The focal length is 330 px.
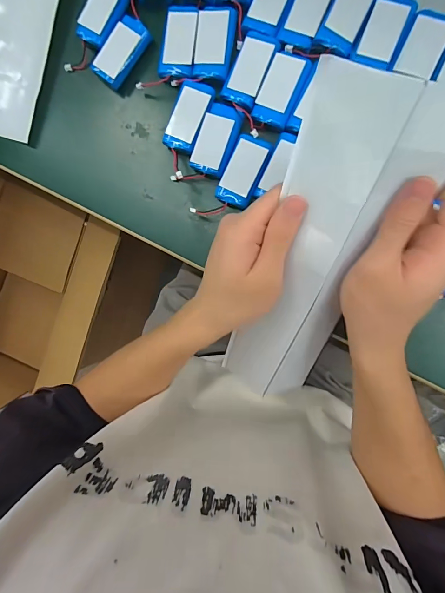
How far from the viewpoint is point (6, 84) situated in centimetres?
36.1

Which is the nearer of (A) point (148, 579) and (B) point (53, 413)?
(A) point (148, 579)

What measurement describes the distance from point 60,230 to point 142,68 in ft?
1.241

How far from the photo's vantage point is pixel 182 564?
200 mm

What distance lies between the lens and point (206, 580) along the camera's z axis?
0.637 feet

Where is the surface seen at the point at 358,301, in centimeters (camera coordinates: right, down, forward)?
(9.7, 0.3, 23.8)

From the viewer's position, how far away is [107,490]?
0.243m

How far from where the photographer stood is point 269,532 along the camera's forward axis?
22.7 centimetres

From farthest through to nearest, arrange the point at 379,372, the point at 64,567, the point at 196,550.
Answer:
the point at 379,372, the point at 196,550, the point at 64,567

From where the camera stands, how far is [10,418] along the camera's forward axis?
31.5 centimetres

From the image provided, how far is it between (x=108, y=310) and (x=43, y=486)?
60.8 centimetres

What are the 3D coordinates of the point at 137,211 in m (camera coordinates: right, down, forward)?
(-0.119, -0.120, 0.449)

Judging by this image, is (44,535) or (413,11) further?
(413,11)

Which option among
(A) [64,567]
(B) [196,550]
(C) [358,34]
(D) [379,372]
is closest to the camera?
(A) [64,567]

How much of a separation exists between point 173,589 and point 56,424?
18.6cm

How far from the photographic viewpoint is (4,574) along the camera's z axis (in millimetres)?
180

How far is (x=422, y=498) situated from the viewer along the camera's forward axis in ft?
0.979

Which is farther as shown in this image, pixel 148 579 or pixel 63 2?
pixel 63 2

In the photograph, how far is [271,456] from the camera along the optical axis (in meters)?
0.331

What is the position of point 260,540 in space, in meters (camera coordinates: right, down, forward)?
(0.025, 0.159, 0.221)

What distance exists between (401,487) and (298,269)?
216mm

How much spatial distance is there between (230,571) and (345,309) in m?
0.185

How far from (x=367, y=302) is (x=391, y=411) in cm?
10.7
